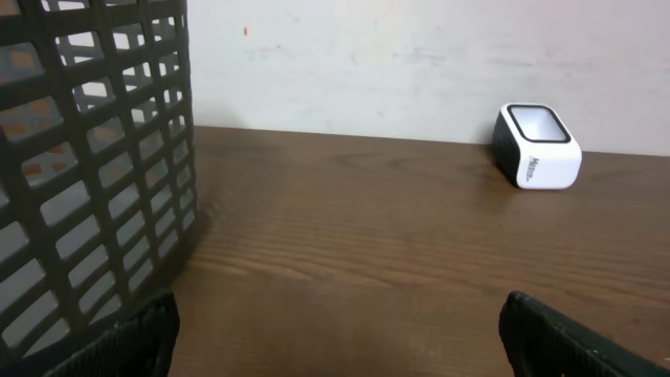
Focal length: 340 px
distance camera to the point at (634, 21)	49cm.
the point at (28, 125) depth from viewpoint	15cm.
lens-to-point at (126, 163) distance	22cm.
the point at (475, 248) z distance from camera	37cm.
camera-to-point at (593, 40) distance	51cm.
